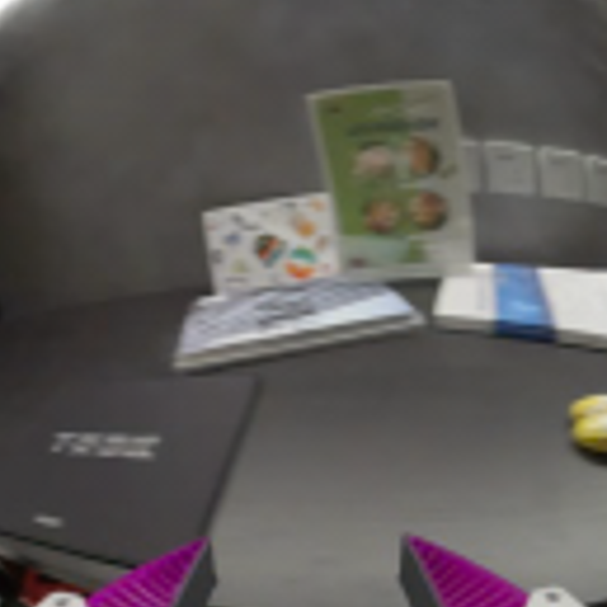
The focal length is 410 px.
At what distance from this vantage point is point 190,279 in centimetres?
79.2

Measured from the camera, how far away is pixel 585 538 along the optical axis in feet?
0.634

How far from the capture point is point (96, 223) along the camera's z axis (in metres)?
0.778

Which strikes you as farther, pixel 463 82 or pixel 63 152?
pixel 63 152

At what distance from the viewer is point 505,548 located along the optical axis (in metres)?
0.205

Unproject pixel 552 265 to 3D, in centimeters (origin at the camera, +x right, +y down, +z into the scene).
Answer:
(45.7, -9.1, 66.0)

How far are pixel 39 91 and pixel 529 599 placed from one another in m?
1.057

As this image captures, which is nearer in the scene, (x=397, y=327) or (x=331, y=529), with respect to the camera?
(x=331, y=529)

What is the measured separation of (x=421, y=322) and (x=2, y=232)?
0.980 metres

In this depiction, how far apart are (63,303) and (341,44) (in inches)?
31.67

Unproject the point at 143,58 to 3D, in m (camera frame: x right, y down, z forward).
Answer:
(-0.294, -0.489, 0.638)

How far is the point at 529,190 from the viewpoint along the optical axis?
0.622 meters

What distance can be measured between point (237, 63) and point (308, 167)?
9.24 inches

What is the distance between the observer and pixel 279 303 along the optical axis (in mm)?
609

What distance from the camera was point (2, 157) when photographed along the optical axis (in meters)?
0.744

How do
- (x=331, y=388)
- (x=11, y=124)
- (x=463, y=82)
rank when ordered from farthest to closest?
(x=11, y=124)
(x=463, y=82)
(x=331, y=388)

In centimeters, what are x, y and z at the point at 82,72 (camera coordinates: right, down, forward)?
(-44.3, -51.1, 65.6)

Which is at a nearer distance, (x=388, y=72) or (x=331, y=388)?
(x=331, y=388)

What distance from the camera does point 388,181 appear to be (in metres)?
0.599

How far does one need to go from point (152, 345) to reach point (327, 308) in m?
0.254

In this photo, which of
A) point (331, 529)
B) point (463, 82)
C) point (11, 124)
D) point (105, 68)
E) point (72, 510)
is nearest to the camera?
point (331, 529)

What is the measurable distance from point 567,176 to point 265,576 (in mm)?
744

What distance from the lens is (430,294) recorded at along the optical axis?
61.1cm
